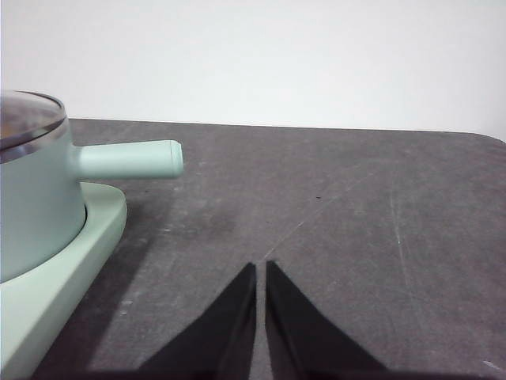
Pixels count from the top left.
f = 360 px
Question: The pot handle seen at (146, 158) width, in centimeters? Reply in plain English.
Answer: The pot handle seen at (146, 158): about 2.8 cm.

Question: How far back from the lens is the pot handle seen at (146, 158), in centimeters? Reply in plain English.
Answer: 27.8 cm, roughly.

